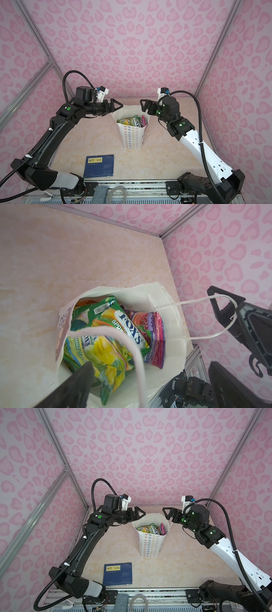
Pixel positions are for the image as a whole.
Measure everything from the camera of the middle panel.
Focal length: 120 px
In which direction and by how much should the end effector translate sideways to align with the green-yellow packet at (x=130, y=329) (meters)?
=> 0.043 meters to the left
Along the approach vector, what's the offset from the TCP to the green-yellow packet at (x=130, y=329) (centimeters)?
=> 15.1 centimeters
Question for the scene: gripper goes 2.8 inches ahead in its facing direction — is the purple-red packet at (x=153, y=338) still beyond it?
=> yes
